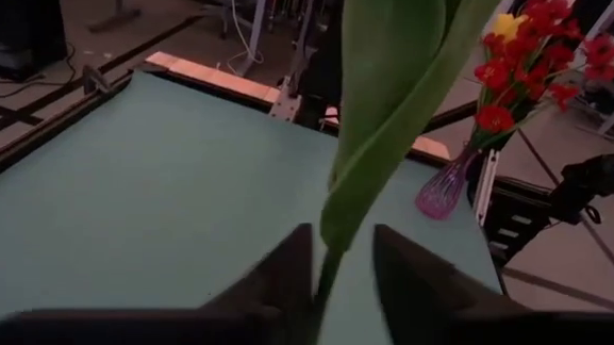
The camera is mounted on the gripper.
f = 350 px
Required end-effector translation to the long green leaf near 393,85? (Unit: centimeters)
right 0.8 cm; up 4.9 cm; back 1.2 cm
